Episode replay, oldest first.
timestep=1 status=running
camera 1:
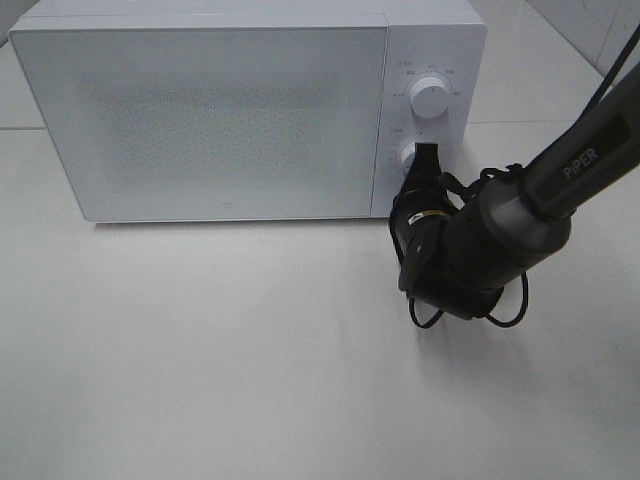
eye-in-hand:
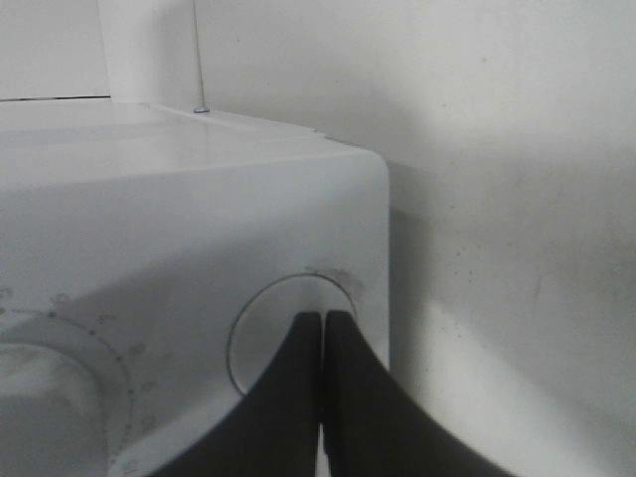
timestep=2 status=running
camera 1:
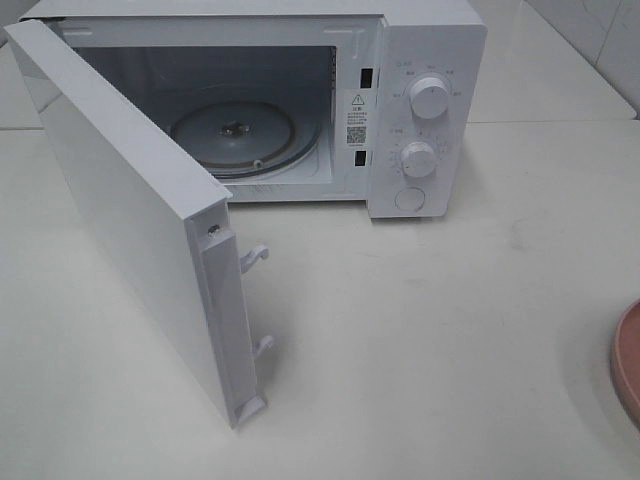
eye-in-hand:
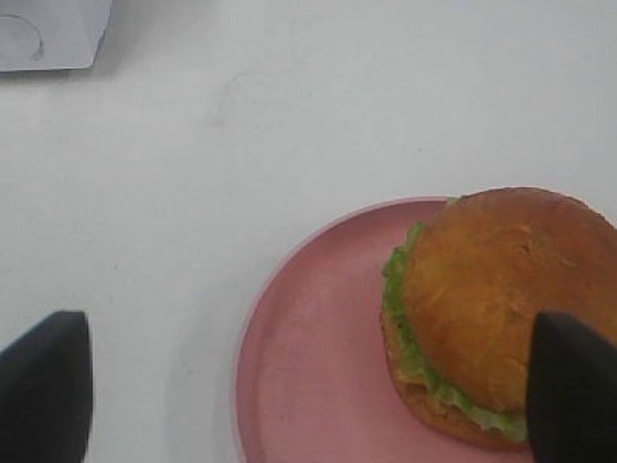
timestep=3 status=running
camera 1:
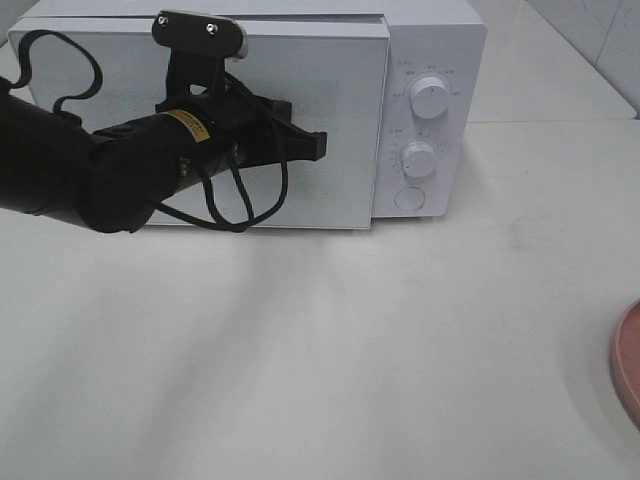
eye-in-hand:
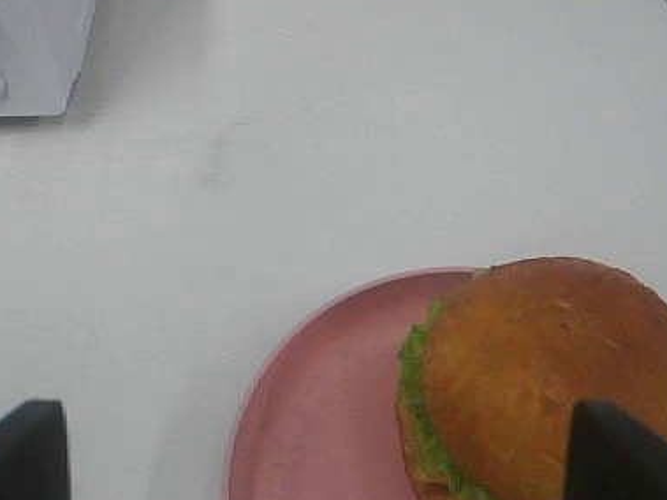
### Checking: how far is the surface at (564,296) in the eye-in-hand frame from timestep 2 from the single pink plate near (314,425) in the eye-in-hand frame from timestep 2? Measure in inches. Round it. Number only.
5

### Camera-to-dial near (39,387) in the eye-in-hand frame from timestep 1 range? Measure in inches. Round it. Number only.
3

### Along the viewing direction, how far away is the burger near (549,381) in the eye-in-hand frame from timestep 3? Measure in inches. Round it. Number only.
12

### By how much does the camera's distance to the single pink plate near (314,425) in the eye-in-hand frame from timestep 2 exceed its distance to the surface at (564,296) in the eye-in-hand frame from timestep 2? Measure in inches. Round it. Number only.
3

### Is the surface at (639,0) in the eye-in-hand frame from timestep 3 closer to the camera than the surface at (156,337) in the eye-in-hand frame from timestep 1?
no

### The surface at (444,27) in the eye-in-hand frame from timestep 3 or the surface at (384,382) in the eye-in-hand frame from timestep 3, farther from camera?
surface at (444,27) in the eye-in-hand frame from timestep 3

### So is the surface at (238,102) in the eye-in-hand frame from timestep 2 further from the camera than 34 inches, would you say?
no

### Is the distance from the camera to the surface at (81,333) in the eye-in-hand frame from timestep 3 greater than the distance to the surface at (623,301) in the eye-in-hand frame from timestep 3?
yes

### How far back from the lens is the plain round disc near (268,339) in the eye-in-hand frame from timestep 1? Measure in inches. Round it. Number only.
5

